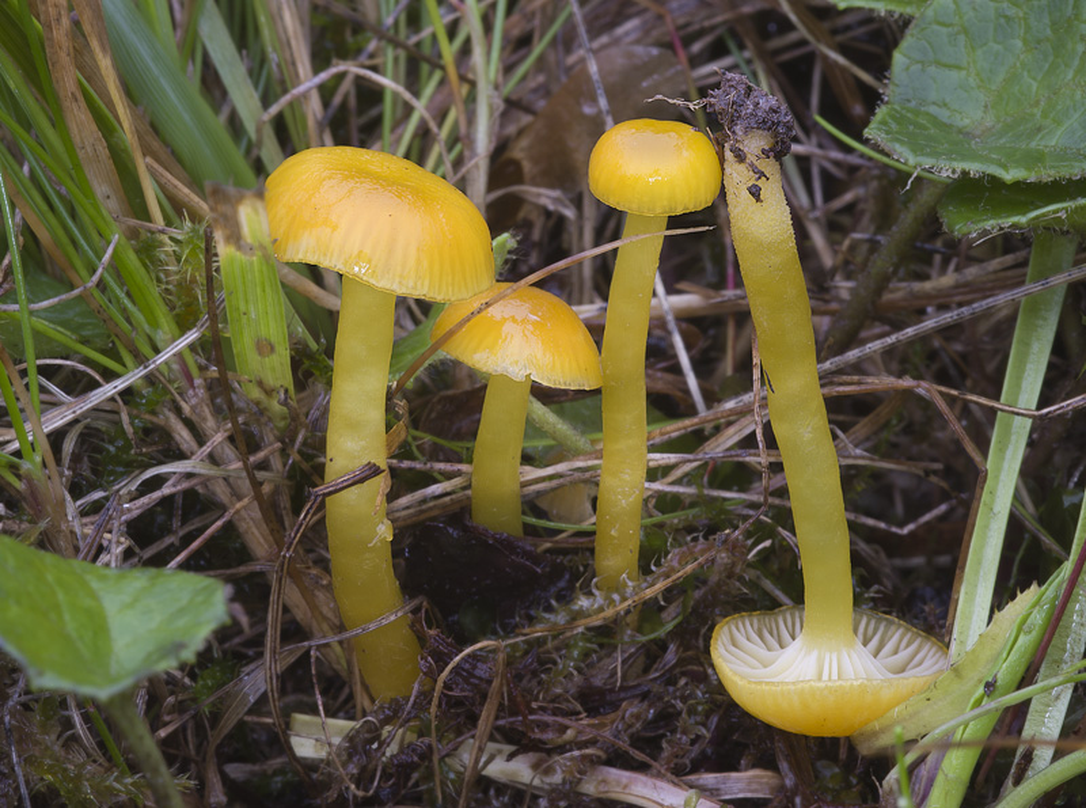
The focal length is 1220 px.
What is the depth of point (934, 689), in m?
0.114
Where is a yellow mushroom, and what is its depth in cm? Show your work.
Pixel: (823, 633)
Edges: (741, 79), (839, 731)
Size in the image = sqrt((839 - 741)^2 + (731 - 79)^2) = 659 px
Actual size: about 6.2 cm
Distance from the camera = focal length * actual size / size in the image = 1220 * 6.2 / 659 = 11.5 cm
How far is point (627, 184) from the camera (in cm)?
11.1
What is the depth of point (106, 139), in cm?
13.2
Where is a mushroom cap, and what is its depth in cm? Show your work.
Pixel: (821, 671)
Edges: (713, 663), (941, 671)
Size in the image = sqrt((941 - 713)^2 + (671 - 663)^2) = 228 px
Actual size: about 2.3 cm
Distance from the camera = focal length * actual size / size in the image = 1220 * 2.3 / 228 = 12.3 cm
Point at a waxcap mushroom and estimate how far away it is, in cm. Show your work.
Pixel: (375, 265)
Edges: (371, 151), (375, 697)
Size in the image = sqrt((375 - 371)^2 + (697 - 151)^2) = 546 px
Actual size: about 5.1 cm
Distance from the camera = focal length * actual size / size in the image = 1220 * 5.1 / 546 = 11.4 cm
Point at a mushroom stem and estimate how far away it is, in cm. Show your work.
Pixel: (793, 379)
Edges: (744, 135), (838, 644)
Size in the image = sqrt((838 - 744)^2 + (644 - 135)^2) = 518 px
Actual size: about 4.9 cm
Distance from the camera = focal length * actual size / size in the image = 1220 * 4.9 / 518 = 11.5 cm
